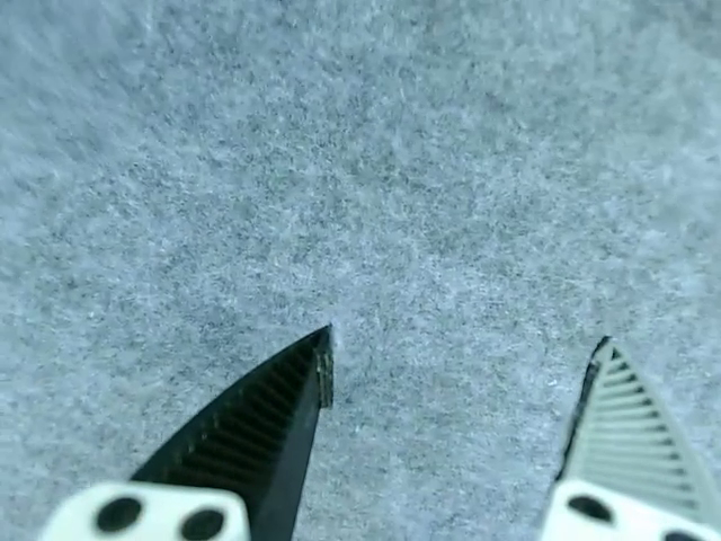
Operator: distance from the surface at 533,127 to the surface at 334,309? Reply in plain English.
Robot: Just about 8 cm.
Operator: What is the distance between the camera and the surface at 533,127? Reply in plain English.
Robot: 13 cm.
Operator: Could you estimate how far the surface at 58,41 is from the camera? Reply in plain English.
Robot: The depth is 13 cm.
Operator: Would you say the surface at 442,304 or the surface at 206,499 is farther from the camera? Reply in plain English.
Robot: I think the surface at 442,304.
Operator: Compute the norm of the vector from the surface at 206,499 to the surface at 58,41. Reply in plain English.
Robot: approx 12 cm
